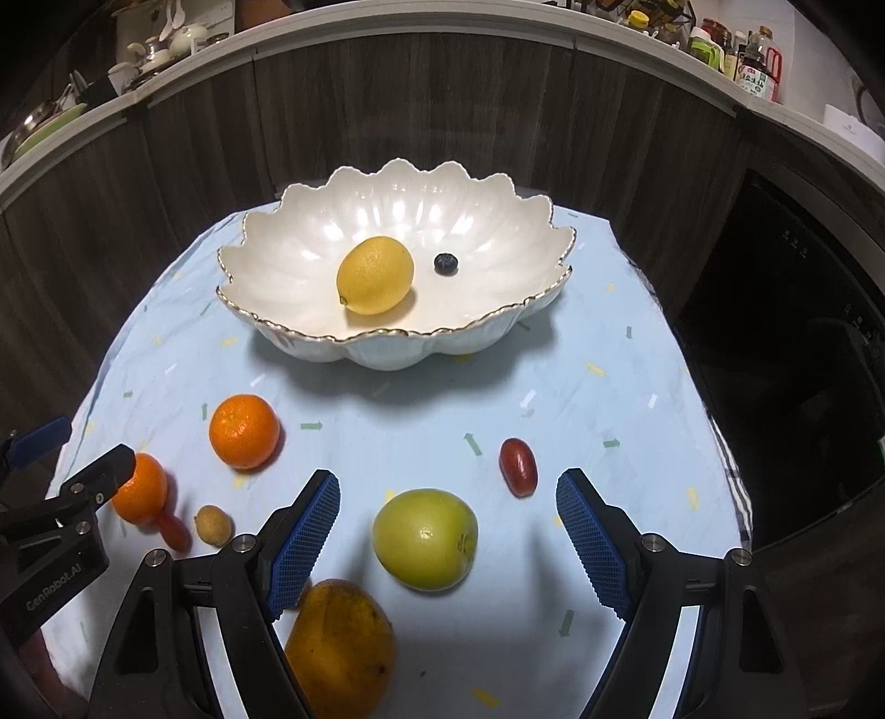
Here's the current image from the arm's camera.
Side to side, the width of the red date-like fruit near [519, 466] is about 1.9 cm.
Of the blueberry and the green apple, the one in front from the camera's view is the green apple.
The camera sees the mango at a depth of 10.3 cm.
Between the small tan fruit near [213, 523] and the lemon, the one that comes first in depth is the small tan fruit.
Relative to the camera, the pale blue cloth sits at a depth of 21.2 cm.
